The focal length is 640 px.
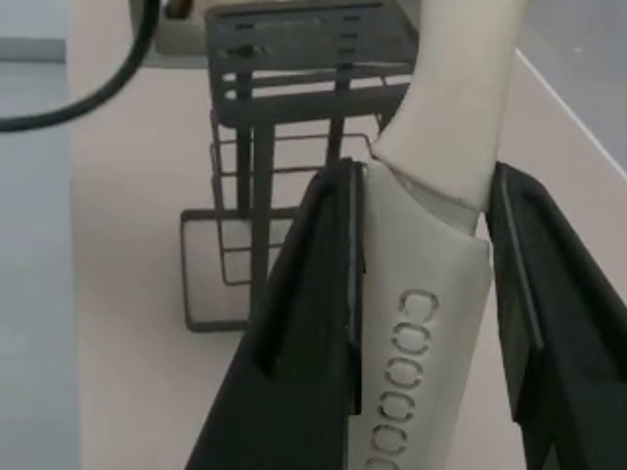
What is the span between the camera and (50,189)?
1676mm

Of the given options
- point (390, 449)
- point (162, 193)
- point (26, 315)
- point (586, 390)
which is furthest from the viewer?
point (26, 315)

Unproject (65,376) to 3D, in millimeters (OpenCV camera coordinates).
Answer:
(-479, 275, 1323)

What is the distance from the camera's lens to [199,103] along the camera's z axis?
70.2cm

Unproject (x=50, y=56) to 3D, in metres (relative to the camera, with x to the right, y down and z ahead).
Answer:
(-0.768, -0.529, 1.943)

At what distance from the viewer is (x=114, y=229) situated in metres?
0.57

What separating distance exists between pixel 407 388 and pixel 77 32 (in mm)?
755

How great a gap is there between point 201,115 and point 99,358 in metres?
0.30

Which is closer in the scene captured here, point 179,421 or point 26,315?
point 179,421

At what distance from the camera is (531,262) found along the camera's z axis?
94 millimetres

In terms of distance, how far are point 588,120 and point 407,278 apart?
0.77m

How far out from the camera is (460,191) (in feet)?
0.36

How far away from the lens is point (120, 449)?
0.44 metres

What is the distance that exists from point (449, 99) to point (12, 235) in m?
1.63

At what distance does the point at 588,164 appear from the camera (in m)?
0.75

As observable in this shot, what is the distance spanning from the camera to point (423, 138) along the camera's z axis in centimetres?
11.0

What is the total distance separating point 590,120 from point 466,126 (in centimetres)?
76.3

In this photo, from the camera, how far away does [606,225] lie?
679mm

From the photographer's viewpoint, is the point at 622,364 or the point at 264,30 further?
the point at 264,30

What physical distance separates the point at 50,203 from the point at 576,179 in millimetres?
1322

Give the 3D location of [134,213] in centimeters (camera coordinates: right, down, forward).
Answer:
(-15.5, -2.0, 58.4)

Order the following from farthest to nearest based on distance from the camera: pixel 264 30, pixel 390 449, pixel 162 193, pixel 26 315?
pixel 26 315, pixel 162 193, pixel 264 30, pixel 390 449

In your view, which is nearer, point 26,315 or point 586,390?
point 586,390
